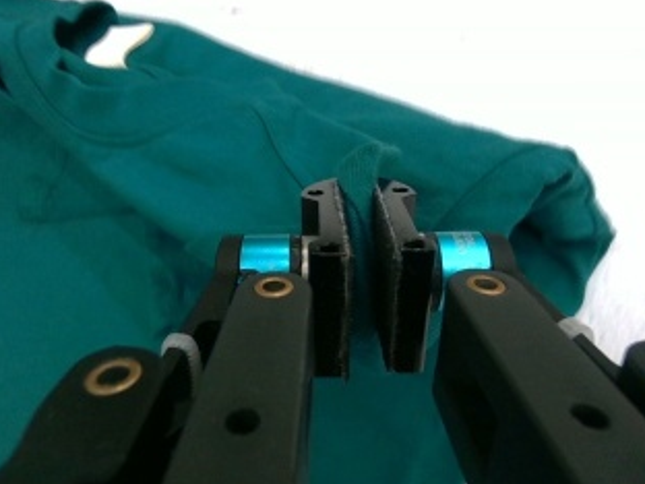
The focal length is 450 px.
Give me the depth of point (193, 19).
0.302 meters
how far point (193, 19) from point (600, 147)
0.260 meters
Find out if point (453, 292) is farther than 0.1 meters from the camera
no
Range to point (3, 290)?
0.216 meters
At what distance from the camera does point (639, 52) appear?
0.189 meters
